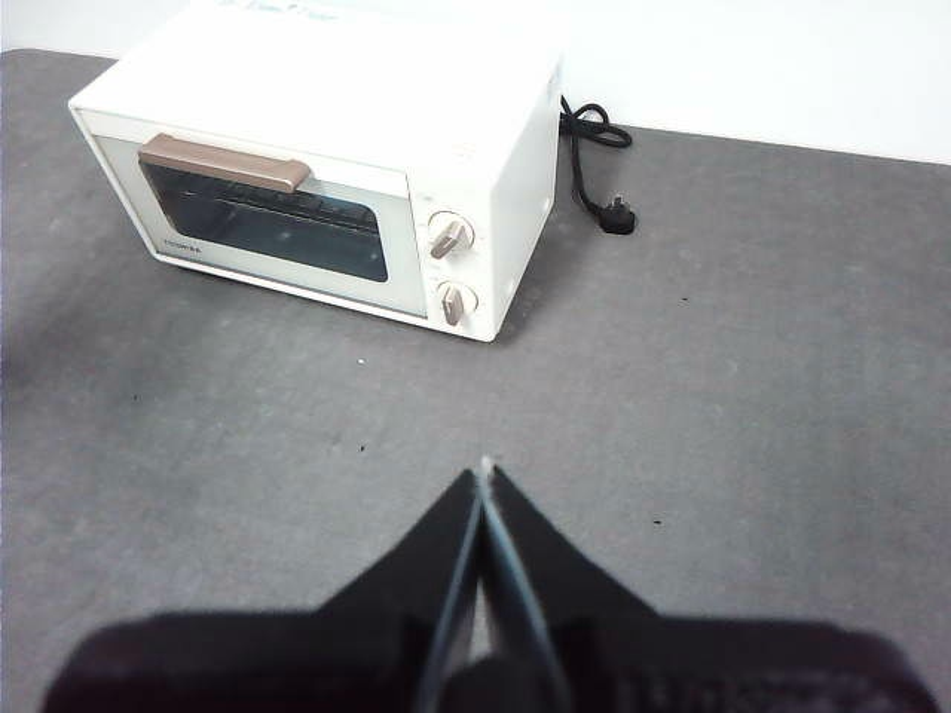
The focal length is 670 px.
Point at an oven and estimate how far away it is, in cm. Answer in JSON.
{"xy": [372, 89], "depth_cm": 53.3}
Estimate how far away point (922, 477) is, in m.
0.542
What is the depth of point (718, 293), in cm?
67.1
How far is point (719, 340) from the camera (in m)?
0.632
